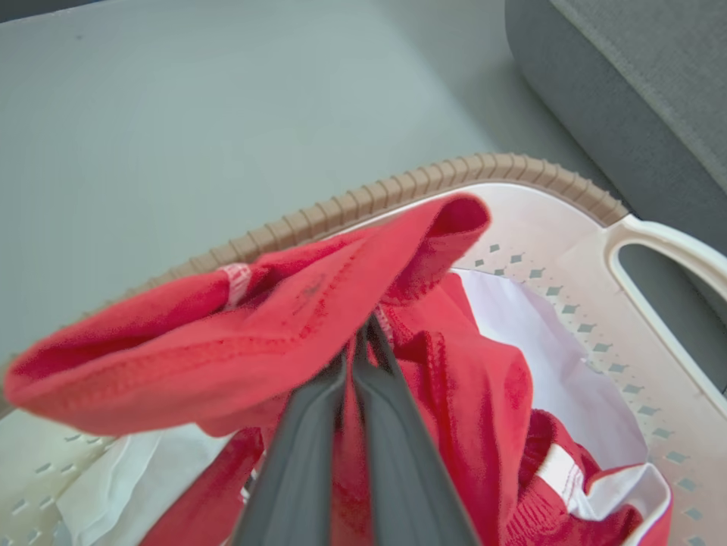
Query: What's the distance from my viewpoint to the spot at pixel column 229, row 216 (centimeters)? Roughly is fine.
Result: 29 cm.
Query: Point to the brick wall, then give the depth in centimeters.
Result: Not visible.
Query: Distance, the spot at pixel column 718, row 450 to the basket at column 401, row 186 (centimeters)? Roughly is fine.
Result: 18 cm.
